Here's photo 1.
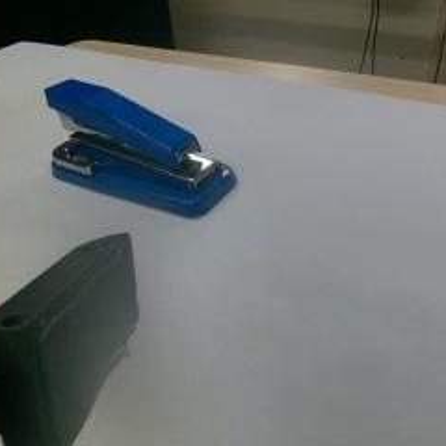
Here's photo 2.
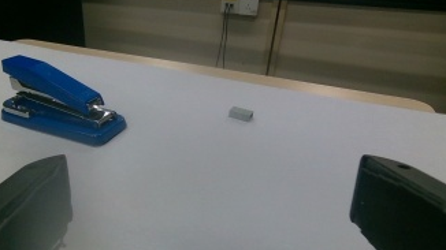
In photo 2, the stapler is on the left.
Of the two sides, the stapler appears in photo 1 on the left.
